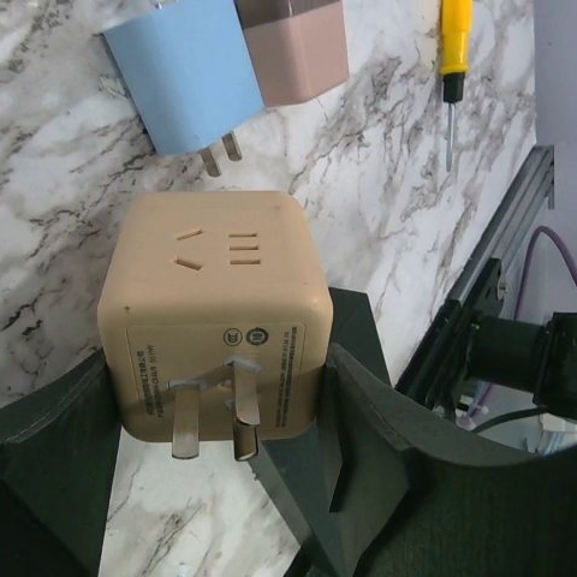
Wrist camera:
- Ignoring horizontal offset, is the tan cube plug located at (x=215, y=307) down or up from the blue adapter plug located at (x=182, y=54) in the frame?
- Down.
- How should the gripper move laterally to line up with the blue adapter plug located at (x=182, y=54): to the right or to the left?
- Left.
